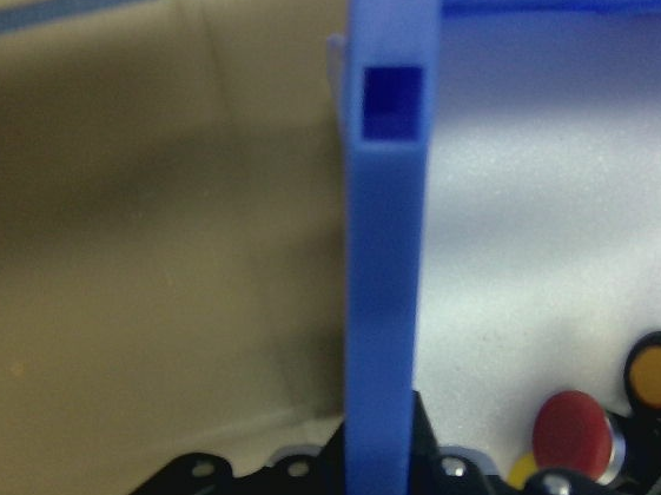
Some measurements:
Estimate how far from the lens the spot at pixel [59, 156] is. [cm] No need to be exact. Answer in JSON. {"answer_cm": 28}
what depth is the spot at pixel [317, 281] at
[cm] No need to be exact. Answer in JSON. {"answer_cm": 31}
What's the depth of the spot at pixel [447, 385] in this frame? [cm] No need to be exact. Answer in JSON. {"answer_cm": 33}
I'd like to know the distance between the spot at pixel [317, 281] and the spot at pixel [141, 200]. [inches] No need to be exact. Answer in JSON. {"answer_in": 4}
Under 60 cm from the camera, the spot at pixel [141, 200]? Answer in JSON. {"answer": true}
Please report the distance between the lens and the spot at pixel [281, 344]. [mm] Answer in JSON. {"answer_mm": 323}
